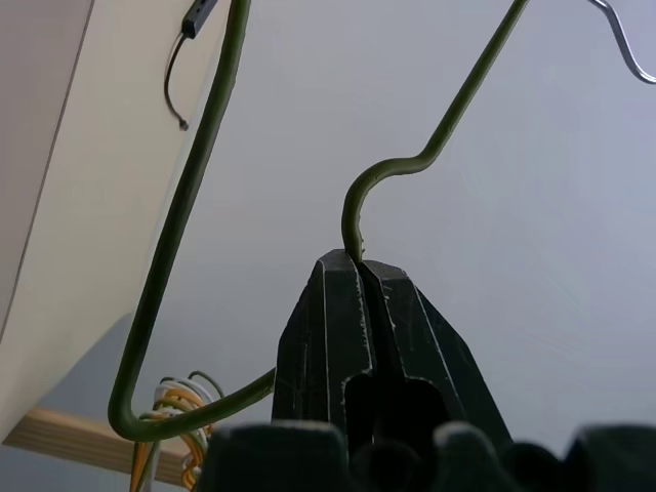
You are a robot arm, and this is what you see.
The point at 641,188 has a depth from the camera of 28.3 in.
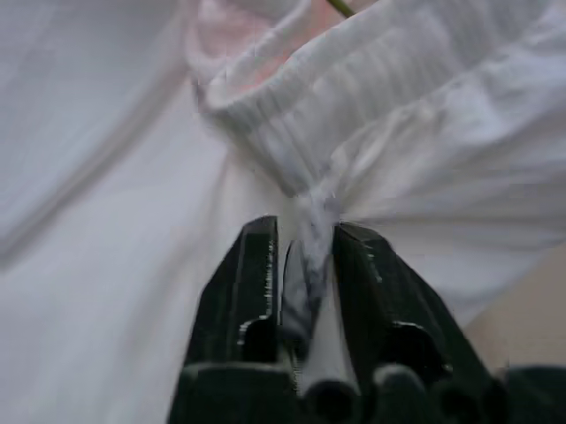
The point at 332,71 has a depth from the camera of 3.4 in.
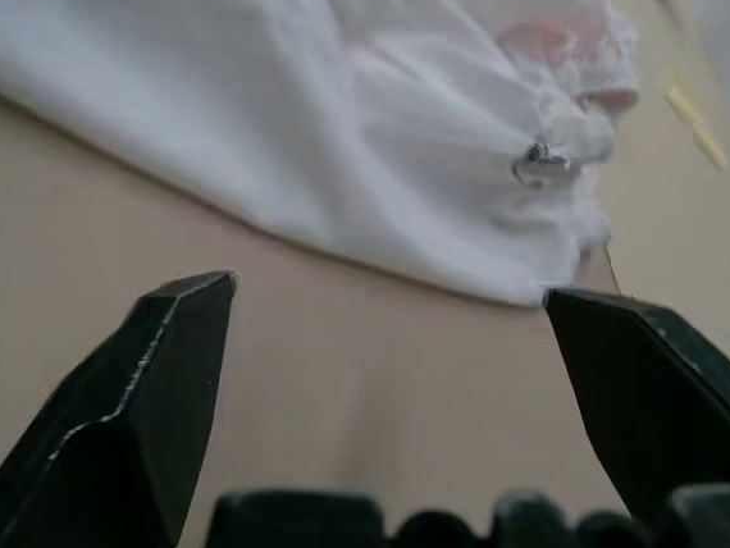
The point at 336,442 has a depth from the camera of 6.2 in.
